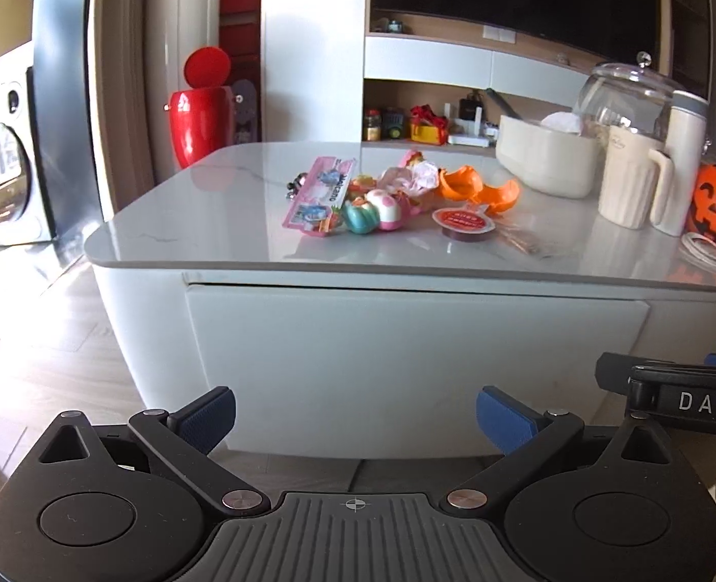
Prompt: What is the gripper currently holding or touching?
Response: Nothing; its jaws are open.

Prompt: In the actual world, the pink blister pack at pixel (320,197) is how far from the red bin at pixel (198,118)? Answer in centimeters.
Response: 111.4 cm

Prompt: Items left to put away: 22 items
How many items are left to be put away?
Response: There are 22 items left to be put away.

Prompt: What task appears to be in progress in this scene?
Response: The gripper appears to be approaching a table, possibly to pick up or tidy the small items on it.

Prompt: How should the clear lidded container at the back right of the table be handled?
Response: It should be gripped gently and kept upright, as it may be breakable and its lid could fall off.

